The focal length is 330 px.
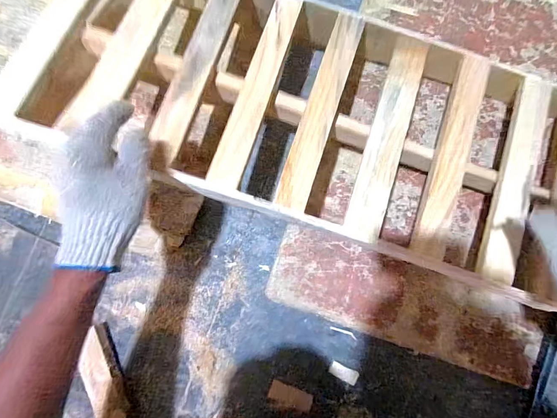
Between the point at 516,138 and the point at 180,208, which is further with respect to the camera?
the point at 180,208

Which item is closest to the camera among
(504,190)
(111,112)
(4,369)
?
(4,369)

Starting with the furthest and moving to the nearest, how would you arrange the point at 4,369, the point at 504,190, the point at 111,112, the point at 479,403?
the point at 479,403
the point at 504,190
the point at 111,112
the point at 4,369

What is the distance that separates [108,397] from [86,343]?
0.287 ft

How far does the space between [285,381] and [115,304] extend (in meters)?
0.275

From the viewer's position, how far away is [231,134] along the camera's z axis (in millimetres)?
390

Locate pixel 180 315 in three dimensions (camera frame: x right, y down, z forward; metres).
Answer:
(-0.142, 0.156, 0.514)

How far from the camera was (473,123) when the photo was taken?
0.404 meters

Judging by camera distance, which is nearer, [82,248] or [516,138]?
[82,248]

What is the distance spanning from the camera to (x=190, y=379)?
0.502 metres

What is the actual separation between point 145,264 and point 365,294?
0.327 metres

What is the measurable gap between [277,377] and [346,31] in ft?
1.610

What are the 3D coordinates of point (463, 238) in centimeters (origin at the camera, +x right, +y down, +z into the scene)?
(26.9, 4.3, 47.0)

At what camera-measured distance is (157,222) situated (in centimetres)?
50.7

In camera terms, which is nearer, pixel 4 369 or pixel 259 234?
pixel 4 369

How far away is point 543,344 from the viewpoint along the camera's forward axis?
1.434 feet

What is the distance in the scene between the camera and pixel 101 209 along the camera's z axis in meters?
0.303

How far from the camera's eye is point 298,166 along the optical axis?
39.5 cm

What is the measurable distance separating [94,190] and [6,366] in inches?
5.82

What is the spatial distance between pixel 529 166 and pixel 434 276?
0.623ft

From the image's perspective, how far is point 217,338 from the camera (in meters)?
0.505

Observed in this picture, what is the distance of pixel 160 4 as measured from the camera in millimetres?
419

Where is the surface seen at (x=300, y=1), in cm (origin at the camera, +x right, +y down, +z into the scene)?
(3.0, -27.9, 43.1)
